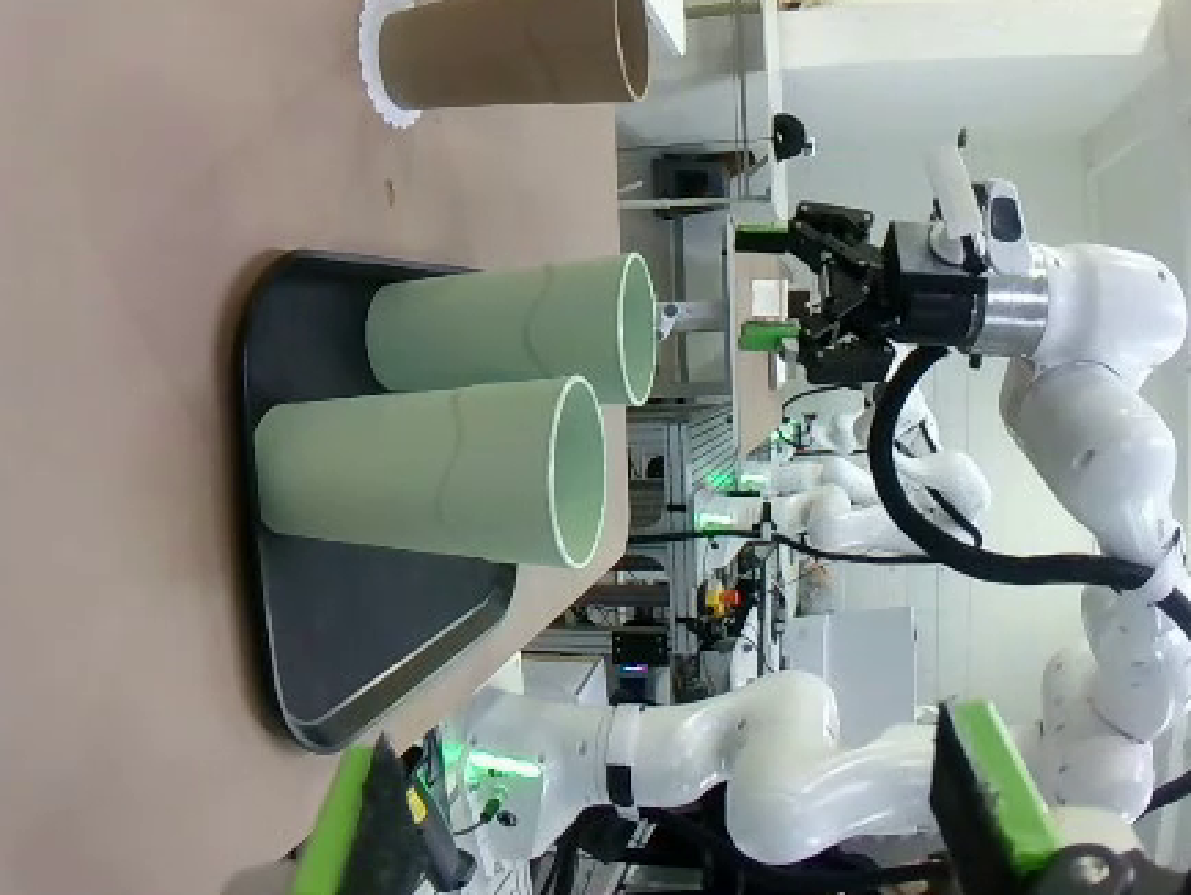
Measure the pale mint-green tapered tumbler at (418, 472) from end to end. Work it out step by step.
Real size ≈ 17.0 cm
Edges: (256, 472), (605, 472)
Size in pixels = 605 - 256 = 349 px
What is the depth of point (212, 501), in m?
0.418
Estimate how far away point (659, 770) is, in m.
0.971
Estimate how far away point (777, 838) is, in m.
0.884
